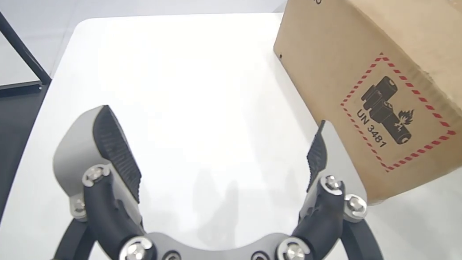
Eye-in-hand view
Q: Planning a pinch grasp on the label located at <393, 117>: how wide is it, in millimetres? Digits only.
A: 96
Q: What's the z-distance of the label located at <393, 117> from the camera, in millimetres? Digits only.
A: 201
